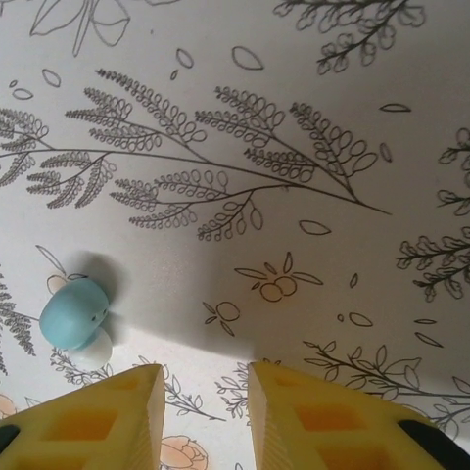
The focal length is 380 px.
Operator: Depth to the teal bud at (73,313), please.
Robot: 4.0 in or so.
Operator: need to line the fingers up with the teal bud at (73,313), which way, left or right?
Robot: That's left.
